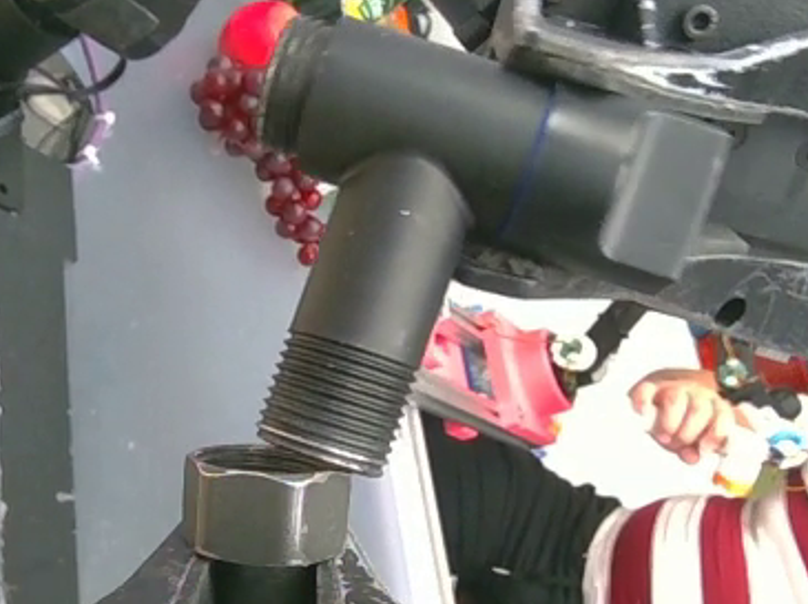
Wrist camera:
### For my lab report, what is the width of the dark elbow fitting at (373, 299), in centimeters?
1.8 cm or so.

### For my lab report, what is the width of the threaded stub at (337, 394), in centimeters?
1.8 cm or so.

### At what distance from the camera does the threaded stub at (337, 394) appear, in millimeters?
The threaded stub at (337, 394) sits about 118 mm away.

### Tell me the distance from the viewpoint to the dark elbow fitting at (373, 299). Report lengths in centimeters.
Roughly 11.8 cm.

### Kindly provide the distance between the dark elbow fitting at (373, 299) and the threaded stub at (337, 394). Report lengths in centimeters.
About 1.4 cm, straight-line.

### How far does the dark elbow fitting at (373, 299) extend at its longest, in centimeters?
Probably 4.4 cm.

